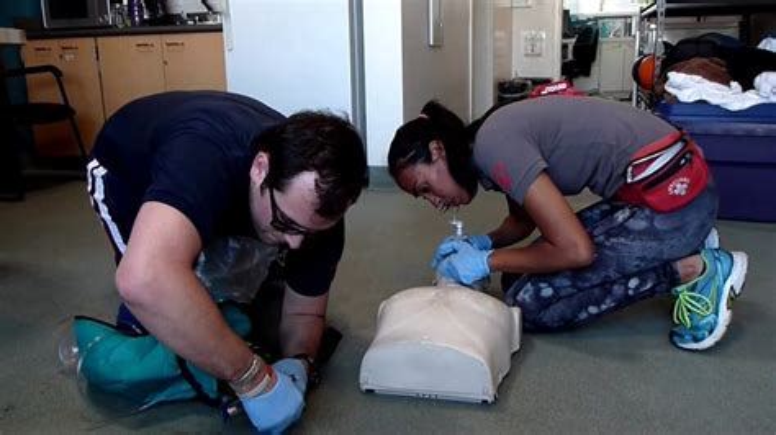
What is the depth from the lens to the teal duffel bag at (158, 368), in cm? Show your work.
Edges: (73, 348), (249, 334)
Real size across the line of sight ≈ 31.9 cm
Size in pixels = √((249 - 73)² + (348 - 334)²) = 177 px
Focal length ≈ 650 px
Depth = focal length × real size / size in pixels = 650 × 31.9 / 177 = 117.1 cm
